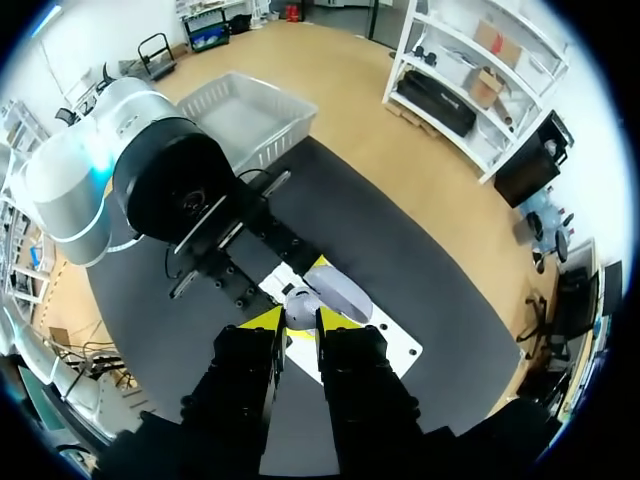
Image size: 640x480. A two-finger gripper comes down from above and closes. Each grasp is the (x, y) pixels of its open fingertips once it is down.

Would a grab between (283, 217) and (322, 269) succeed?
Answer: No

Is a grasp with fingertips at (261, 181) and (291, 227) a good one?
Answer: Yes

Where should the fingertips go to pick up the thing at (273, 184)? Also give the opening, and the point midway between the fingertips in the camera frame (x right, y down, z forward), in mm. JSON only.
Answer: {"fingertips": [[262, 180], [299, 219]], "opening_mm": 51, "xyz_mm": [-24, -29, 180]}

